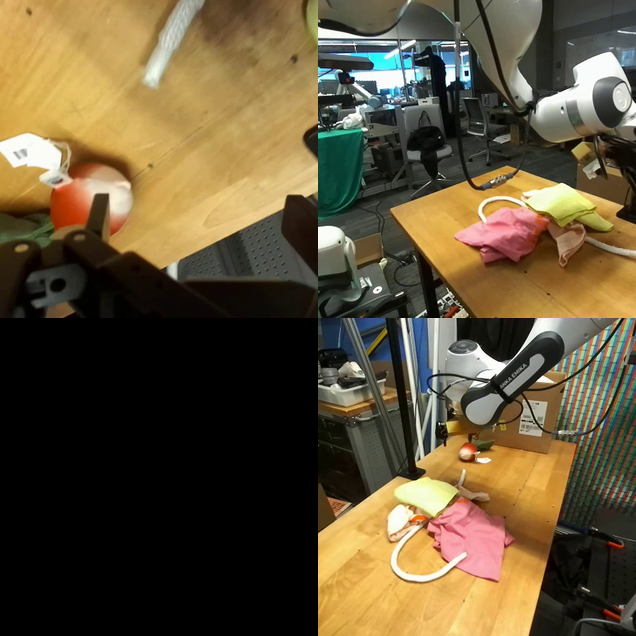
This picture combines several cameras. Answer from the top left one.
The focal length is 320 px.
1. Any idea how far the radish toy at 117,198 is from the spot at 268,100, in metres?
~0.15 m
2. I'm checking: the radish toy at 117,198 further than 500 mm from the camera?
no
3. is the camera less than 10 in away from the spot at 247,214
no
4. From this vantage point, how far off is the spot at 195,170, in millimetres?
~333 mm
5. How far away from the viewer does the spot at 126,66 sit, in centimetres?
~26 cm
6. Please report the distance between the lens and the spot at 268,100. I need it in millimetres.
~279 mm
